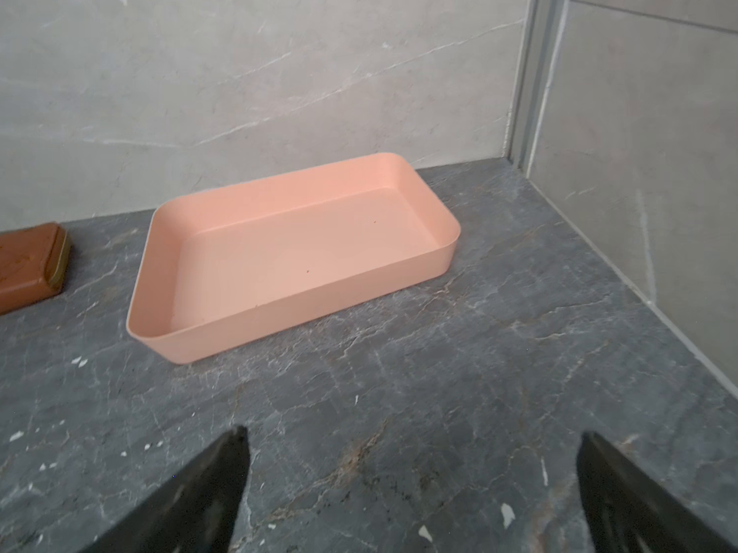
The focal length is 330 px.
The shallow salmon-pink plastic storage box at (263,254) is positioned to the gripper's left.
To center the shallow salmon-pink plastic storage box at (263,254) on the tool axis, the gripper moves 170 millimeters to the left and 72 millimeters down.
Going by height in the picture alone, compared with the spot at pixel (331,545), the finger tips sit higher.
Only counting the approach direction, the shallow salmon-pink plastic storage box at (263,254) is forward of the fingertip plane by 261 millimeters.
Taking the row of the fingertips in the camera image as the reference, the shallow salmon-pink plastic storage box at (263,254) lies above it.
